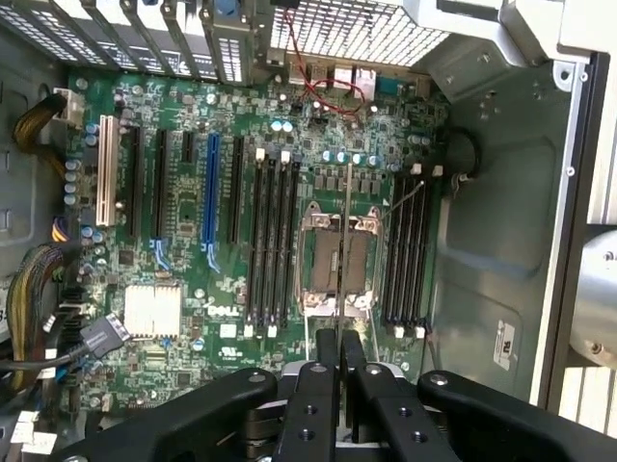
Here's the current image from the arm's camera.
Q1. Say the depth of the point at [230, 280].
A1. 33.7cm.

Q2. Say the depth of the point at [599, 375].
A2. 41.0cm.

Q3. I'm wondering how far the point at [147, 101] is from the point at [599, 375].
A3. 53.3cm.

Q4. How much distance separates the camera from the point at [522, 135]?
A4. 25.2cm.

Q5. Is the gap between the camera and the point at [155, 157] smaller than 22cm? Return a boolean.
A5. False

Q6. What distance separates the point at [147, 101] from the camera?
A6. 31.1cm.

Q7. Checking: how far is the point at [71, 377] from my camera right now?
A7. 32.3cm.

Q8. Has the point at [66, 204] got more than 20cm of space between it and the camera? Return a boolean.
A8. True

